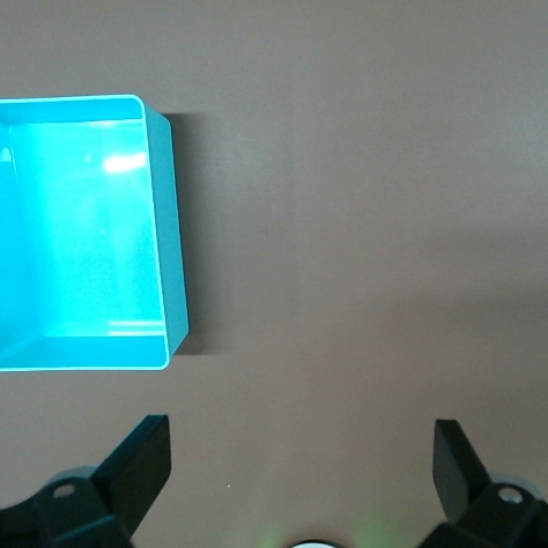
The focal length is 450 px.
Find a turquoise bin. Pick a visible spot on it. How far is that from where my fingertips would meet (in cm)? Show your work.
Where the fingertips would meet: pixel (302, 444), depth ~ 16.4 cm
Turquoise bin: pixel (68, 235), depth ~ 62.2 cm
Forward = object depth - fingertip depth = 62.2 - 16.4 = 45.8 cm
Right of the fingertips ~ -35.6 cm
Down from the fingertips ~ -11.9 cm
Total distance = sqrt(forward**2 + right**2 + down**2) = sqrt(45.8**2 + (-35.6)**2 + (-11.9)**2) = 59.2 cm
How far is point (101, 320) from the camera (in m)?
0.65
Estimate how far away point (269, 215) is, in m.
0.61
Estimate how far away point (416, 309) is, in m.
0.63
